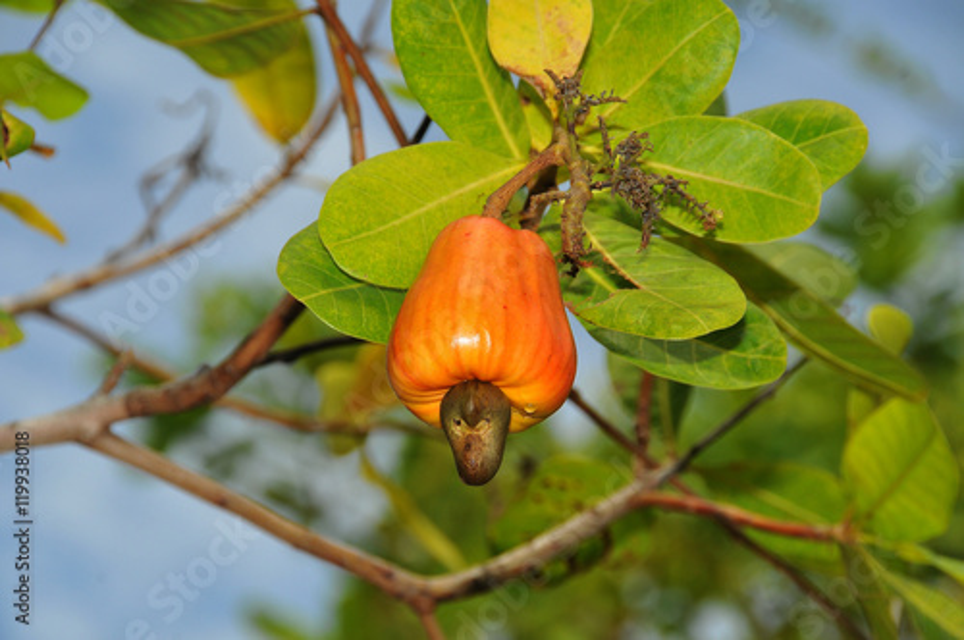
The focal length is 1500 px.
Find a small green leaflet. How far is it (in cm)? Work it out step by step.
Location: (405, 207)
Opposite edges: (330, 251), (517, 160)
Apparent span = sqrt((517 - 330)^2 + (251 - 160)^2) = 208 px
Real span: about 7.2 cm
Depth = focal length * real span / apparent span = 1500 * 7.2 / 208 = 51.9 cm
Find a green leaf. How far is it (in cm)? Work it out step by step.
Location: (814, 322)
Opposite edges: (683, 240), (922, 398)
Apparent span = sqrt((922 - 683)^2 + (398 - 240)^2) = 287 px
Real span: about 11.6 cm
Depth = focal length * real span / apparent span = 1500 * 11.6 / 287 = 60.6 cm
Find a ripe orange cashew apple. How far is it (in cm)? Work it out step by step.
Location: (482, 340)
Opposite edges: (473, 482), (492, 218)
Apparent span = sqrt((492 - 473)^2 + (482 - 218)^2) = 265 px
Real span: about 8.8 cm
Depth = focal length * real span / apparent span = 1500 * 8.8 / 265 = 49.8 cm
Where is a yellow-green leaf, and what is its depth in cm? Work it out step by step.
Location: (901, 473)
Opposite edges: (891, 400), (910, 540)
Apparent span = sqrt((910 - 891)^2 + (540 - 400)^2) = 141 px
Real span: about 7.1 cm
Depth = focal length * real span / apparent span = 1500 * 7.1 / 141 = 75.5 cm
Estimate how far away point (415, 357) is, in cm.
49.2
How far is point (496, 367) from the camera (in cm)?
48.8
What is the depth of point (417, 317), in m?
0.492
